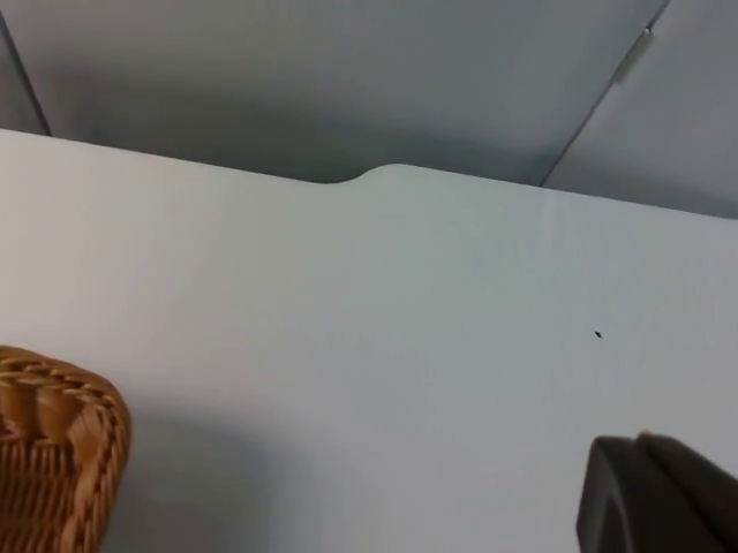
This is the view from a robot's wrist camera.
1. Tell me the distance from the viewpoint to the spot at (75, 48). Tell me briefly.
The spot at (75, 48) lies at roughly 0.483 metres from the camera.
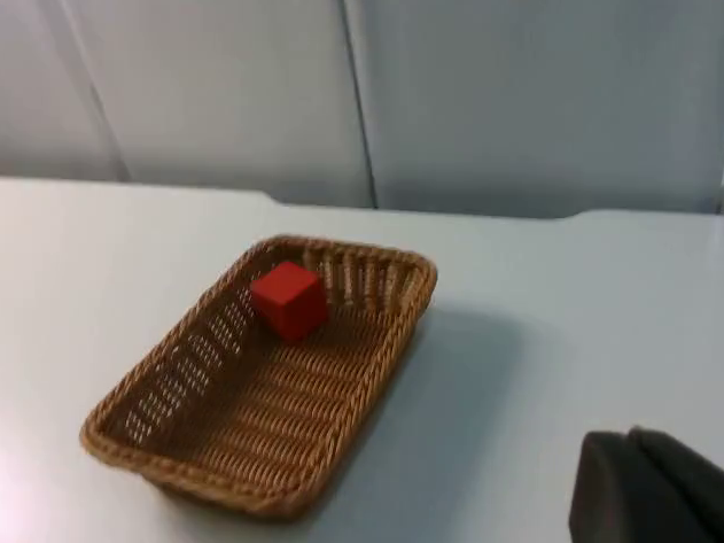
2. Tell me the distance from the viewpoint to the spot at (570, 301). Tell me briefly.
The spot at (570, 301) lies at roughly 0.671 metres from the camera.
